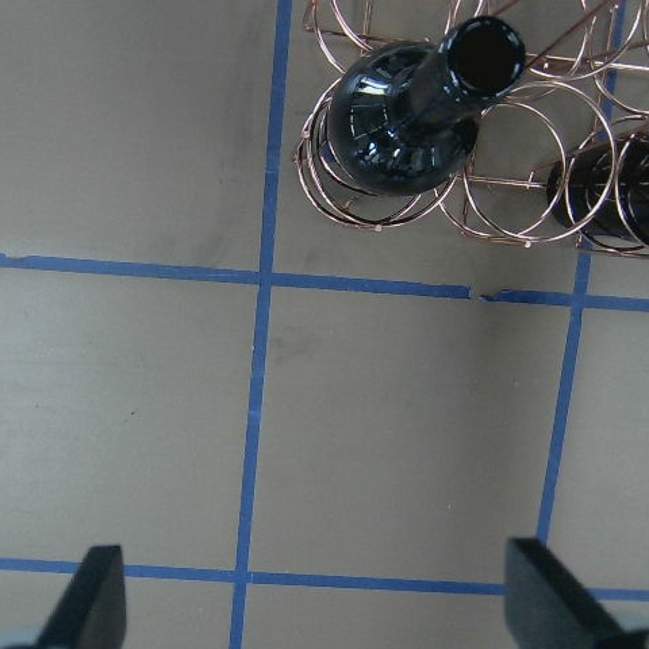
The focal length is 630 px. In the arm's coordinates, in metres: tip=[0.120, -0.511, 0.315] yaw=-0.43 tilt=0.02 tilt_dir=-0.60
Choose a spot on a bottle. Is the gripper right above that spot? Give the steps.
Bottle: pixel (406, 107)
Where the gripper would land: (273, 362)
Error right in the image ≈ 0.050 m
Error up in the image ≈ 0.137 m
Image right, in the arm's axes = (cos(yaw), sin(yaw)) = (cos(-0.43), sin(-0.43)) = (0.909, -0.417)
Image up, in the arm's axes = (-sin(yaw), cos(yaw)) = (0.417, 0.909)
Move = error right × image right + error up × image up = 0.050 × (0.909, -0.417) + 0.137 × (0.417, 0.909) = (0.103, 0.104) m
Goal = tip + move = (0.120, -0.511) + (0.103, 0.104) = (0.223, -0.407) m
Length of the move = √(0.103² + 0.104²) = 0.146 m
Lined up (within 0.02 m)? 0.146 ≥ 0.02, so no
